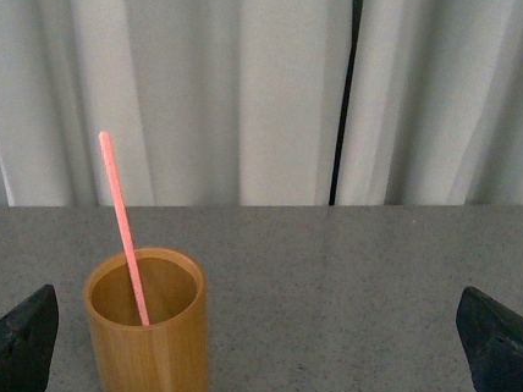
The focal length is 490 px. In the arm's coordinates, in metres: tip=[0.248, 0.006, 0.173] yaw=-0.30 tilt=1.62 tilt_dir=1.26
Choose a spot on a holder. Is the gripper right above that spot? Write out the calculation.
Holder: at (150, 362)
Going straight down, the gripper lands: below the picture
Offset right in the picture ~ -0.048 m
Offset up in the picture ~ 0.139 m
Picture right, in the arm's axes = (cos(yaw), sin(yaw)) = (cos(-0.30), sin(-0.30)) = (0.955, -0.296)
Picture up, in the arm's axes = (-sin(yaw), cos(yaw)) = (0.296, 0.955)
Move = offset right * picture right + offset up * picture up = -0.048 * (0.955, -0.296) + 0.139 * (0.296, 0.955) = (-0.005, 0.147) m
Goal = tip + move = (0.248, 0.006) + (-0.005, 0.147) = (0.243, 0.153) m
Distance to move = sqrt((-0.005)**2 + 0.147**2) = 0.147 m
Lined up (within 0.02 m)? 0.147 >= 0.02, so no
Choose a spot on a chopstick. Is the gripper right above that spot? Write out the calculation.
Chopstick: at (122, 228)
Going straight down, the gripper lands: below the picture
Offset right in the picture ~ -0.071 m
Offset up in the picture ~ 0.212 m
Picture right, in the arm's axes = (cos(yaw), sin(yaw)) = (cos(-0.30), sin(-0.30)) = (0.955, -0.296)
Picture up, in the arm's axes = (-sin(yaw), cos(yaw)) = (0.296, 0.955)
Move = offset right * picture right + offset up * picture up = -0.071 * (0.955, -0.296) + 0.212 * (0.296, 0.955) = (-0.005, 0.223) m
Goal = tip + move = (0.248, 0.006) + (-0.005, 0.223) = (0.243, 0.229) m
Distance to move = sqrt((-0.005)**2 + 0.223**2) = 0.223 m
Lined up (within 0.02 m)? 0.223 >= 0.02, so no
